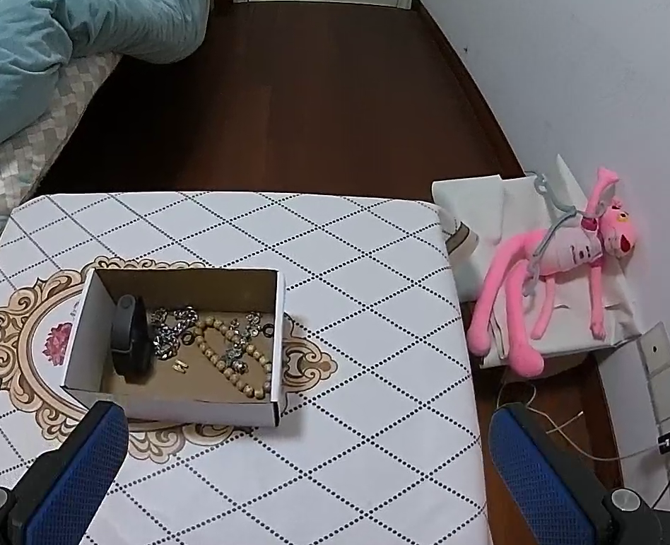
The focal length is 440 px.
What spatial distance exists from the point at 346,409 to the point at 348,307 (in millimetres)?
108

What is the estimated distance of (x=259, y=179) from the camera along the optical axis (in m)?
1.181

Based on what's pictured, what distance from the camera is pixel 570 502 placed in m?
0.068

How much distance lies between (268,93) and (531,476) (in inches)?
60.09

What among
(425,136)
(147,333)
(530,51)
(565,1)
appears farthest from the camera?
(425,136)

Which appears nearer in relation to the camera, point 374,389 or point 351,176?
point 374,389

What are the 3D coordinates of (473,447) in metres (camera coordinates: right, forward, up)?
(0.129, 0.366, -0.160)

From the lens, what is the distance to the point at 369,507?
33.1 cm

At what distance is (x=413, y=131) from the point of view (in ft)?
4.507

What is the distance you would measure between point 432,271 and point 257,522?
0.315 metres

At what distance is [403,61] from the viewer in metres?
1.661

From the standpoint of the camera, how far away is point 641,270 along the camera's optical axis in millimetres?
690

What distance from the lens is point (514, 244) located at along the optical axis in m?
0.819

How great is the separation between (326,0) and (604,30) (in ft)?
5.541

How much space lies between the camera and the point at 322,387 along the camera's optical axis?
391 mm

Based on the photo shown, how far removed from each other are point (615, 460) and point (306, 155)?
1.131 metres

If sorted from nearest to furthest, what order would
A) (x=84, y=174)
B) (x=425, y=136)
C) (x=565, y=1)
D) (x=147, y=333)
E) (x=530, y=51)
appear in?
1. (x=147, y=333)
2. (x=565, y=1)
3. (x=530, y=51)
4. (x=84, y=174)
5. (x=425, y=136)

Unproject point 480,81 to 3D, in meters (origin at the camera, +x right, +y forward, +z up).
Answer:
(0.532, 1.410, 0.688)

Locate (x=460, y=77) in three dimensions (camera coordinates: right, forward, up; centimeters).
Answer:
(50.5, 155.8, 77.1)

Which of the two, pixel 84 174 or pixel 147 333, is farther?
pixel 84 174

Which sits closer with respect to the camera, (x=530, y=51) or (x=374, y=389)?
(x=374, y=389)

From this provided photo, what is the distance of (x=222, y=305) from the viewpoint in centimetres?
41.3

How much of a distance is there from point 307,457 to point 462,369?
174 millimetres
